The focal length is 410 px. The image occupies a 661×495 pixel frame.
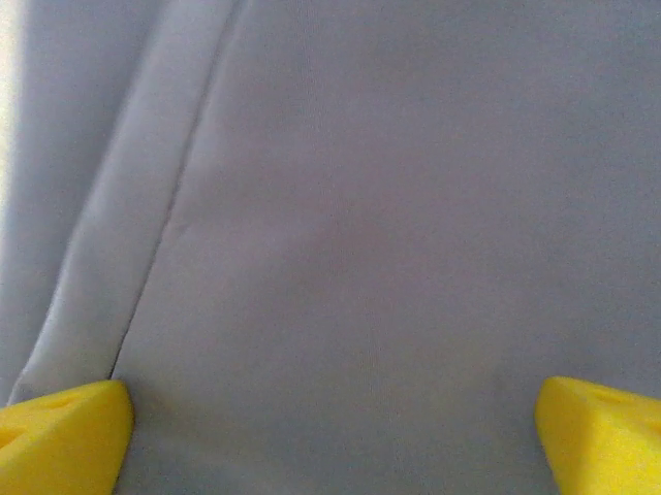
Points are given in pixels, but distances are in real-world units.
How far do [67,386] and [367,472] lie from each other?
7.9 cm

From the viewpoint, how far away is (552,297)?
10.5 centimetres

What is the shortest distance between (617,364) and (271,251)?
9.5 centimetres

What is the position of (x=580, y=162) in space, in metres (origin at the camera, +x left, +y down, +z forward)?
(-0.066, -0.022, 0.103)

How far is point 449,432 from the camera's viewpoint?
0.342 ft

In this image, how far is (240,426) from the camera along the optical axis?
10.0 centimetres

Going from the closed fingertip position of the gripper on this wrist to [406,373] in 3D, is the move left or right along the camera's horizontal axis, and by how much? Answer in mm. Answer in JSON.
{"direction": "right", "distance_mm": 19}

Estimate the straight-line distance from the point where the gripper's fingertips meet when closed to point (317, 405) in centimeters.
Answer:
1.2

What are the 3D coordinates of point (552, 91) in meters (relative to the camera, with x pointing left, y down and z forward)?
(-0.058, -0.040, 0.103)

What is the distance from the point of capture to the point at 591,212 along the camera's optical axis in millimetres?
104

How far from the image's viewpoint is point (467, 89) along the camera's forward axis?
0.10m

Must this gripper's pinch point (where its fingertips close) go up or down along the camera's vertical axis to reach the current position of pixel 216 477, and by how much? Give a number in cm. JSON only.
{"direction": "down", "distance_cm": 2.2}

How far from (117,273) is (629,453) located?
11.1 cm

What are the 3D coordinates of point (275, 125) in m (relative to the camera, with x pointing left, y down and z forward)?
(0.012, -0.031, 0.100)

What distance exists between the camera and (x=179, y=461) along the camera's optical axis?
3.96 inches

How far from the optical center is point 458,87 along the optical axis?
10.2 cm

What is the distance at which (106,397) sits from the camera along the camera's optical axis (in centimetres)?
8.5

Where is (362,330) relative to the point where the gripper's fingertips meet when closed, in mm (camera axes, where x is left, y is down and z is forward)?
(-8, -15, 9)

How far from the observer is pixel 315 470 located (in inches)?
4.02

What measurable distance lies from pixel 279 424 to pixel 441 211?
0.07m

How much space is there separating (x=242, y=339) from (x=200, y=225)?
3.0cm
